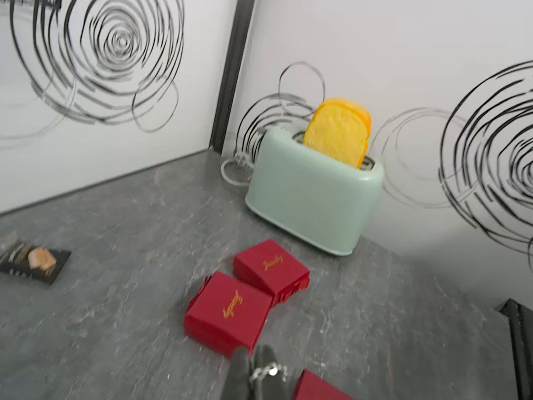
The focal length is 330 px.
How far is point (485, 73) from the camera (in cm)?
56.9
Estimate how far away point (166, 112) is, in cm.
74.0
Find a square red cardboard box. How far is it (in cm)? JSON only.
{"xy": [266, 268], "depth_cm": 48.5}
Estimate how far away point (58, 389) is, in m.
0.32
